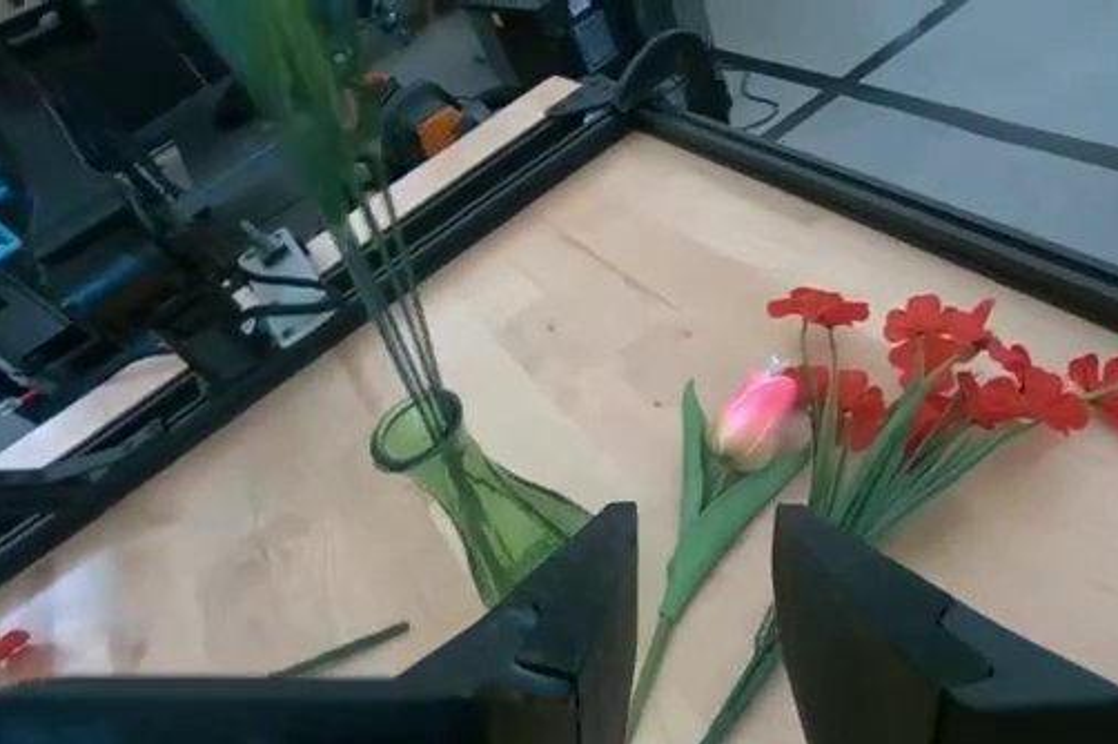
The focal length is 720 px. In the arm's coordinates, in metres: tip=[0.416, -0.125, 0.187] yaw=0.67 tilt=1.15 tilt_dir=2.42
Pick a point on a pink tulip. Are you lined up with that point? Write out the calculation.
Pink tulip: pixel (758, 417)
Where the gripper would land if lowered vertically: below the picture
Gap right in the picture ≈ -0.018 m
Gap up in the picture ≈ 0.160 m
Picture right, in the arm's axes = (cos(yaw), sin(yaw)) = (cos(0.67), sin(0.67)) = (0.784, 0.621)
Picture up, in the arm's axes = (-sin(yaw), cos(yaw)) = (-0.621, 0.784)
Move = gap right × picture right + gap up × picture up = -0.018 × (0.784, 0.621) + 0.160 × (-0.621, 0.784) = (-0.113, 0.114) m
Goal = tip + move = (0.416, -0.125) + (-0.113, 0.114) = (0.303, -0.011) m
Distance to move = √((-0.113)² + 0.114²) = 0.161 m
Lined up (within 0.02 m)? 0.161 ≥ 0.02, so no
